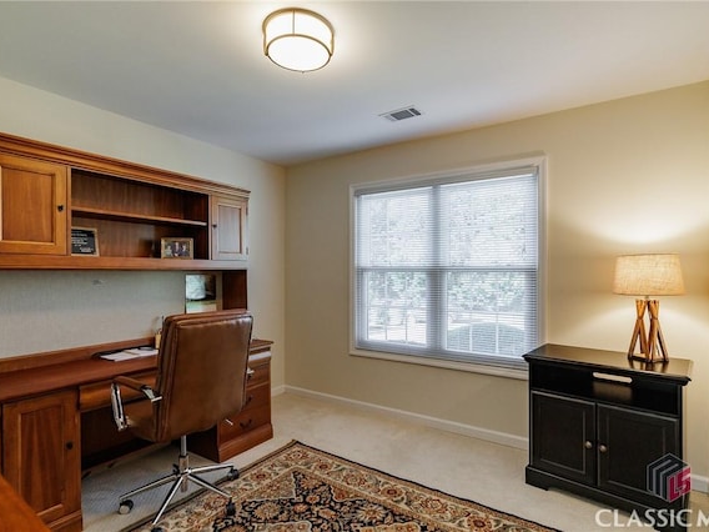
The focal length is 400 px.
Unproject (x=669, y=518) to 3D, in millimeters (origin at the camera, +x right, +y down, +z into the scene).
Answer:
(1677, 1345, 2130)

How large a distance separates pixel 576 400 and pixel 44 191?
133 inches

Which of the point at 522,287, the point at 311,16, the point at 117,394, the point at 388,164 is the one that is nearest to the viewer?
the point at 311,16

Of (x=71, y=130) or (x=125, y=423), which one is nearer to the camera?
(x=125, y=423)

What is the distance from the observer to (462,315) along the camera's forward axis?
3.44 m

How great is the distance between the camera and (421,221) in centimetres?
367

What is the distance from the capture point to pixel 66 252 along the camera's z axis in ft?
7.71

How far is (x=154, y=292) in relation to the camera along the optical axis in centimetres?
319

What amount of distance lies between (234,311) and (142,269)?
89cm

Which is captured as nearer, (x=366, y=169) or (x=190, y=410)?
(x=190, y=410)

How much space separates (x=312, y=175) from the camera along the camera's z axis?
14.2ft

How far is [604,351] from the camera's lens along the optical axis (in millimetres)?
2720

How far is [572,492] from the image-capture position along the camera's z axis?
245 cm

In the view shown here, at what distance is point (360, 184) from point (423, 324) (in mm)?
1509

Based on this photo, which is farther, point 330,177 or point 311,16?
point 330,177

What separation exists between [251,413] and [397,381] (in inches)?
54.3

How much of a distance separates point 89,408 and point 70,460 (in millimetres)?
262

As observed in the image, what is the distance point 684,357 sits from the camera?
2569mm

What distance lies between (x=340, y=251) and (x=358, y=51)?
7.28 feet

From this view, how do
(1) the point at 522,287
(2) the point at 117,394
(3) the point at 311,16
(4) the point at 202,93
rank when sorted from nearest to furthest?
(3) the point at 311,16, (2) the point at 117,394, (4) the point at 202,93, (1) the point at 522,287

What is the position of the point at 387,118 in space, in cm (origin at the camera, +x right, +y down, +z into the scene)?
(26, -115, 310)

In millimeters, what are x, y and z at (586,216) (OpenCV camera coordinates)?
(1683, -359, 2903)

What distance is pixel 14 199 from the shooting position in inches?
84.0
